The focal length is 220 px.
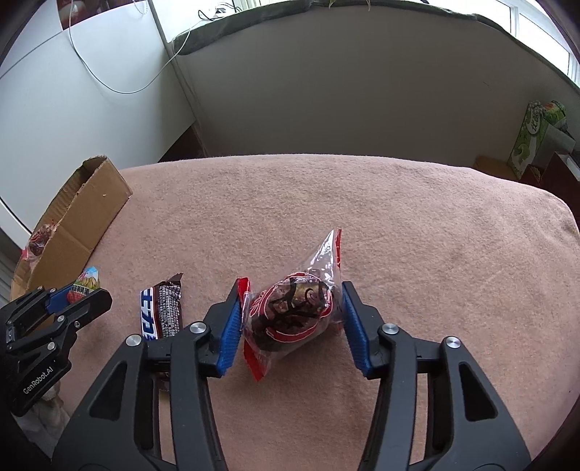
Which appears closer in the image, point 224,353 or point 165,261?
point 224,353

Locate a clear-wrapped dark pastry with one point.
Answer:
(293, 315)

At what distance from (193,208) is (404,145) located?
625 mm

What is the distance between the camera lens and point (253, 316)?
98mm

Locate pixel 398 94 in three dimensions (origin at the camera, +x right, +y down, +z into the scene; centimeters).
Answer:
(28.3, -35.3, 46.2)

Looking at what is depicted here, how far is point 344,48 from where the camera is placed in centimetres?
39.9

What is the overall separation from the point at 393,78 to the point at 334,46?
0.551ft

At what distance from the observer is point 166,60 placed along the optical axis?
1.538 feet

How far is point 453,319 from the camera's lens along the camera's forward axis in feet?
0.333

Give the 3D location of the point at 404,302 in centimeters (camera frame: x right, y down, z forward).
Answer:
(6.7, 4.4, 11.6)

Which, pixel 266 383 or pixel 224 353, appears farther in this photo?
pixel 266 383

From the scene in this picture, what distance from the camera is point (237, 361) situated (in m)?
0.113

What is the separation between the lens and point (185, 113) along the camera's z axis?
628 millimetres

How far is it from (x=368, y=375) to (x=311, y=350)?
2.10 inches

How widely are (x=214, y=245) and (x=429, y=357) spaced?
0.156 m

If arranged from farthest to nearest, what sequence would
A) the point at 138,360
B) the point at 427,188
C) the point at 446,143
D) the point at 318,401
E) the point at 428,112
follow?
the point at 446,143
the point at 428,112
the point at 427,188
the point at 318,401
the point at 138,360

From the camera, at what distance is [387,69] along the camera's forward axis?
0.414m

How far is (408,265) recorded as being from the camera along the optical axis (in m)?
0.129
